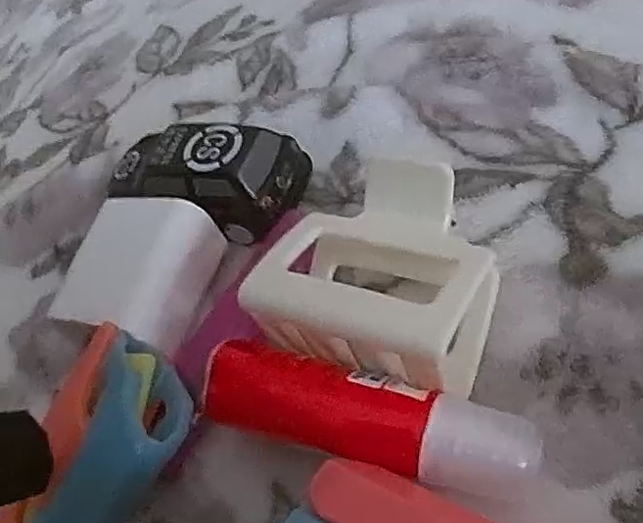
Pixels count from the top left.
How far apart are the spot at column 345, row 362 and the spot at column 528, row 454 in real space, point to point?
4.4 centimeters
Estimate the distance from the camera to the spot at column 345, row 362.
13.1 centimeters
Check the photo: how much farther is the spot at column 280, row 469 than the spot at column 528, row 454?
3.0 centimeters
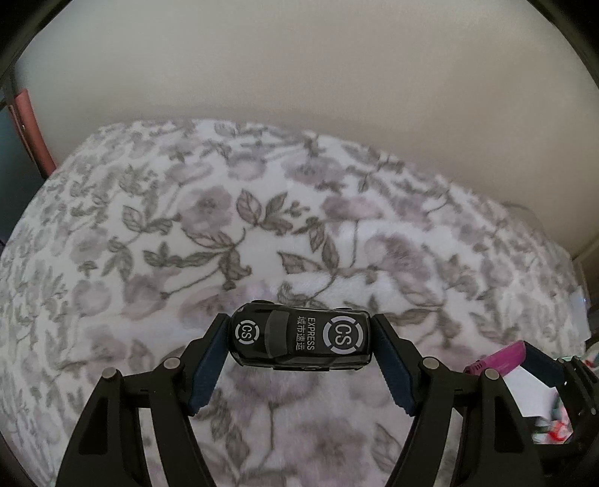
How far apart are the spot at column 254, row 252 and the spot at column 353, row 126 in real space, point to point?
25.9 centimeters
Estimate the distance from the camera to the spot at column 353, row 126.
32.5 centimeters
